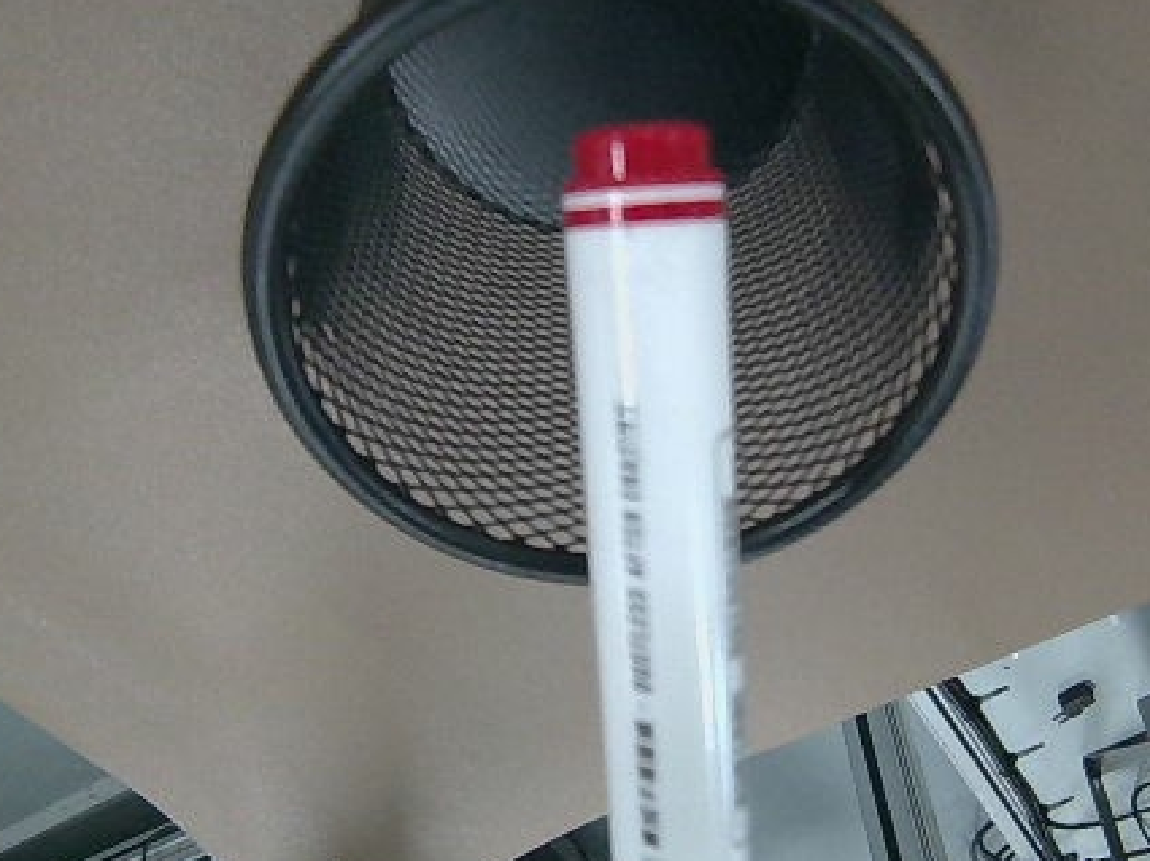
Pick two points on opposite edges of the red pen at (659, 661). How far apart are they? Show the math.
Actual span ≈ 1.2 cm
Edge pixels: (598, 666), (735, 657)
Apparent span = sqrt((735 - 598)^2 + (666 - 657)^2) = 137 px
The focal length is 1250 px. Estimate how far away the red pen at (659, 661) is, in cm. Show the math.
Distance = focal length * actual span / apparent span = 1250 * 1.2 / 137 = 10.9 cm
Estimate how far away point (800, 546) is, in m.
0.327
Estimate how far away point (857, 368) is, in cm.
18.6
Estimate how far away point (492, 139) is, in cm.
24.5
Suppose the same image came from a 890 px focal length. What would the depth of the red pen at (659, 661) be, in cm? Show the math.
Distance = focal length * actual span / apparent span = 890 * 1.2 / 137 = 7.8 cm
